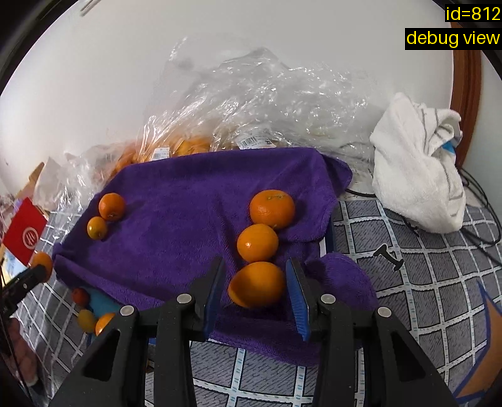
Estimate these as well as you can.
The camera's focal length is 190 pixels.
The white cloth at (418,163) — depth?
13.2 cm
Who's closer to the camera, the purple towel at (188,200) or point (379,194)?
point (379,194)
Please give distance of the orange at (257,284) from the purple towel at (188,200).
16.5 cm
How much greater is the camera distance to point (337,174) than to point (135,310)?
15.4 cm
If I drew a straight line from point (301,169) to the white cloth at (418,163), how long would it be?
13.5 cm
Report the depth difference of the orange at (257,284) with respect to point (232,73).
-16.5 cm
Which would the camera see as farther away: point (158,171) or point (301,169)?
point (158,171)
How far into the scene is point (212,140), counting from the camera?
32.0 cm
